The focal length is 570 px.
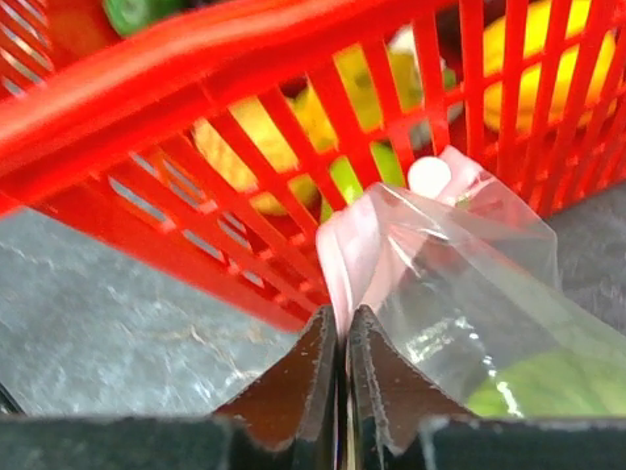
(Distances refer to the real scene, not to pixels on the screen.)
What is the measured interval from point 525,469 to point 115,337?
1.295 feet

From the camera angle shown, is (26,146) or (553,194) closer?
(26,146)

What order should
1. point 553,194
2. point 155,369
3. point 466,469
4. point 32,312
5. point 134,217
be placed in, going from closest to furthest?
point 466,469 → point 134,217 → point 553,194 → point 155,369 → point 32,312

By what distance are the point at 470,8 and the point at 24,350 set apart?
1.265ft

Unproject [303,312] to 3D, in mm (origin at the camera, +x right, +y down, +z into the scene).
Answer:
(-5, 43, 312)

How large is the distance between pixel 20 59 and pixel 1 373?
277 millimetres

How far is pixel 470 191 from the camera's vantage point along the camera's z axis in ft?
0.650

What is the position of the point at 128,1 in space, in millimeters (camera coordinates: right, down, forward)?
(-102, -130, 328)

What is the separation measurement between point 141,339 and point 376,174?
243 mm

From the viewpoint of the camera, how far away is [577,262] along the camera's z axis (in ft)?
1.048

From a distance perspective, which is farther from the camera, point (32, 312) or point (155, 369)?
point (32, 312)

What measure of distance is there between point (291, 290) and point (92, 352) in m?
0.191

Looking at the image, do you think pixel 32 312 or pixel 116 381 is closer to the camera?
pixel 116 381

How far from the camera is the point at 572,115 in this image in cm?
22.8

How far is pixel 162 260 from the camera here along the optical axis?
0.216 m

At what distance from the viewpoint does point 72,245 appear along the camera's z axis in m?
0.445

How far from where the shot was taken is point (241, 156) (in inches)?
7.02

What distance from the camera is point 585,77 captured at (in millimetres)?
204

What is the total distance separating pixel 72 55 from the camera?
0.847 ft

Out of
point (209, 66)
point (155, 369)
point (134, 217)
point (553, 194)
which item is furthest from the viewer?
point (155, 369)

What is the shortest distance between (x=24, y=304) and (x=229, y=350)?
0.176 meters

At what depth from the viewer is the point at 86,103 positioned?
0.131 meters

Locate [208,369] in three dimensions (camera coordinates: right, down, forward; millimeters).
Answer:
(-65, 85, 360)
